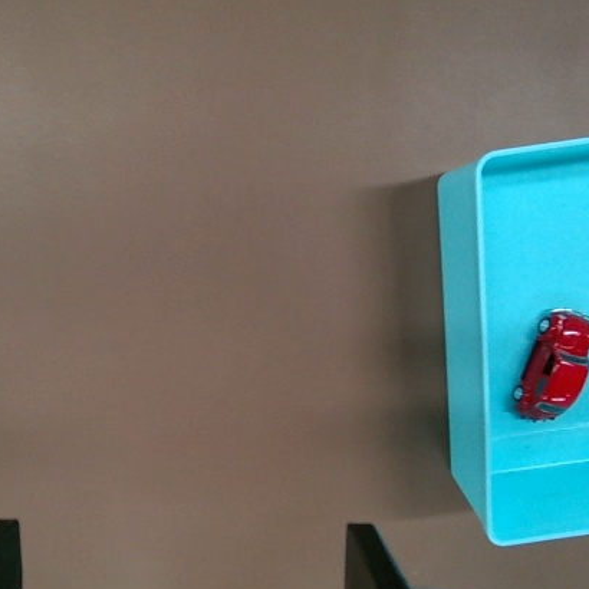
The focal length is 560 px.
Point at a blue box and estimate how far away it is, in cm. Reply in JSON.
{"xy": [571, 223], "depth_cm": 50.3}
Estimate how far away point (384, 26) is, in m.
0.465
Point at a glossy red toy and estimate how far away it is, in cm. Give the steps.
Location: (555, 375)
Opposite edges: (537, 420), (577, 312)
Size in pixels = √((577 − 537)² + (420 − 312)²) = 115 px
Real size ≈ 10.7 cm
Distance = focal length × real size / size in pixels = 560 × 10.7 / 115 = 52.1 cm
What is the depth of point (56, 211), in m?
0.499
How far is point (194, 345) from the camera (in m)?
0.528
